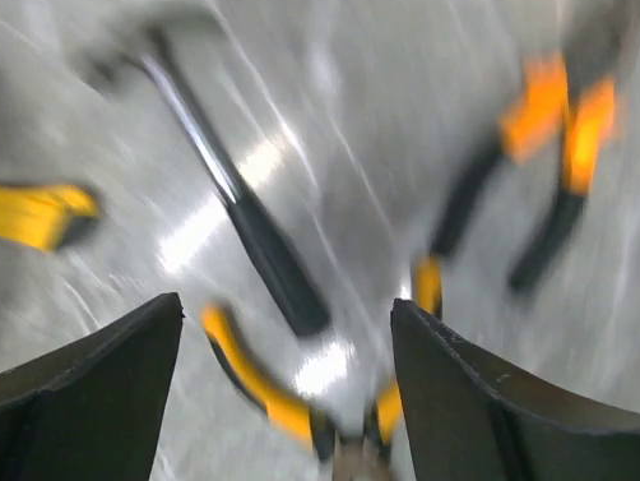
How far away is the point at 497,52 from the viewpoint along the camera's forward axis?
0.732 ft

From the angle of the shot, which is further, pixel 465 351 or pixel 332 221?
pixel 332 221

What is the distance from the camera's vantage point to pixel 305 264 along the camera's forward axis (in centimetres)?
24.1

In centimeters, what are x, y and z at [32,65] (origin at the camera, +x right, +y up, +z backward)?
(-13.7, 8.3, -23.3)

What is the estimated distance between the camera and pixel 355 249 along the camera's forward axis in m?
0.239

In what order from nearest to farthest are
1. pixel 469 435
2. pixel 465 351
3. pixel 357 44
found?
pixel 469 435
pixel 465 351
pixel 357 44

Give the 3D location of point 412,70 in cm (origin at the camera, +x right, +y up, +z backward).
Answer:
(4.1, 7.6, -22.6)

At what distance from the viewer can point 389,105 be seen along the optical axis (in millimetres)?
228

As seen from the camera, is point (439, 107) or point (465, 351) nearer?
point (465, 351)

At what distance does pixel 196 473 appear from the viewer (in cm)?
26.0

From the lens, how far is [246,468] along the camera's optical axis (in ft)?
0.847

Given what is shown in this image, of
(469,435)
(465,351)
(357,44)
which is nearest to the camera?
(469,435)

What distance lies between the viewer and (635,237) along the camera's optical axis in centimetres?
23.2

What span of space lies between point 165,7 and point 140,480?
0.656 ft

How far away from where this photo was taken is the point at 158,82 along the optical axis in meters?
0.221

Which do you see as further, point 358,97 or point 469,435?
point 358,97

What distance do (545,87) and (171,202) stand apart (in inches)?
6.87

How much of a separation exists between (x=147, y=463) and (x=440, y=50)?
0.199m

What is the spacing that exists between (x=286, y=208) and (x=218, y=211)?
0.033 m

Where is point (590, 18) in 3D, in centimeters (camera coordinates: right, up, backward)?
(11.7, 9.6, -21.8)

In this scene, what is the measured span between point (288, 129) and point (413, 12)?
7.5cm

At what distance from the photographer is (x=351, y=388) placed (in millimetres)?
249

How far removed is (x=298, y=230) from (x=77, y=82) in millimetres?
126
